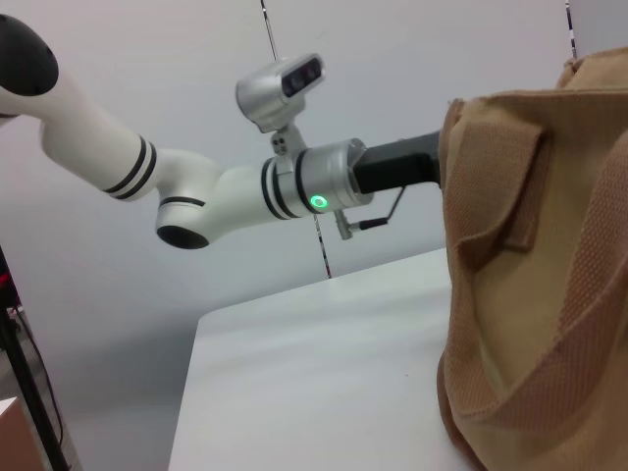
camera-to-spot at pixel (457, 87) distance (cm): 84
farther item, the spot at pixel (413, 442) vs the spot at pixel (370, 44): spot at pixel (370, 44)
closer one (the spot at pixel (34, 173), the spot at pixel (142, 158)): spot at pixel (142, 158)
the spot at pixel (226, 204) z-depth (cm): 58
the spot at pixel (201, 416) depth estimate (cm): 53
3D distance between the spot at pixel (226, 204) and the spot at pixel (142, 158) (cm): 9
